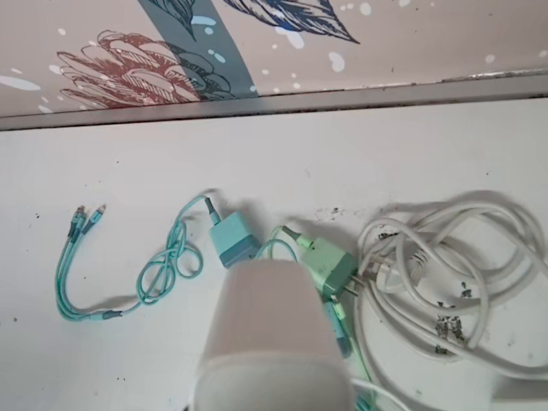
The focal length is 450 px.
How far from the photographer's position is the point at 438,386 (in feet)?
1.284

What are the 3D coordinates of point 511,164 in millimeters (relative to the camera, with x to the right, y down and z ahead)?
(230, -38, 433)

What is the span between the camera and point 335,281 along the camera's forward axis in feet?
1.360

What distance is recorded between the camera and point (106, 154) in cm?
61.0

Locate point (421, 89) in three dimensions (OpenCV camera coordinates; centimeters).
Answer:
(16.9, -12.6, 50.6)

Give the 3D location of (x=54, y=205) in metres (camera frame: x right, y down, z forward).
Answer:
(-0.299, -0.002, 0.608)

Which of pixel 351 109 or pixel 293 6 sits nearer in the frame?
pixel 293 6

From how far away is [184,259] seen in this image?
0.513m

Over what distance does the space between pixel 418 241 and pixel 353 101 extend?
185 mm

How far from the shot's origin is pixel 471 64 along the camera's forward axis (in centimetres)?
48.6

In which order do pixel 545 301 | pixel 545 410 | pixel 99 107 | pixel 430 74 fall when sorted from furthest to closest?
pixel 99 107, pixel 430 74, pixel 545 301, pixel 545 410

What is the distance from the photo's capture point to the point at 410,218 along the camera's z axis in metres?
0.447

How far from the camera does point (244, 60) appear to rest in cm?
53.8

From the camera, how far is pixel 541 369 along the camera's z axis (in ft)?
1.220

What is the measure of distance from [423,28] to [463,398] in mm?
328

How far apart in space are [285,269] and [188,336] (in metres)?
0.393

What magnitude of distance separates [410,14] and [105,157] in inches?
16.60

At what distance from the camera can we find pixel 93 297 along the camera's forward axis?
534mm

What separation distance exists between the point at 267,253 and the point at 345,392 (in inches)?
15.97

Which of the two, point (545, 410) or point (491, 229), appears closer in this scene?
point (545, 410)

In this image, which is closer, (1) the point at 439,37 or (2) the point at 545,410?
(2) the point at 545,410

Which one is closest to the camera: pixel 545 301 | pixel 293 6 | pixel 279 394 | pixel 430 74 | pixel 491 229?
pixel 279 394

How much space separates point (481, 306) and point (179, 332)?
11.69 inches
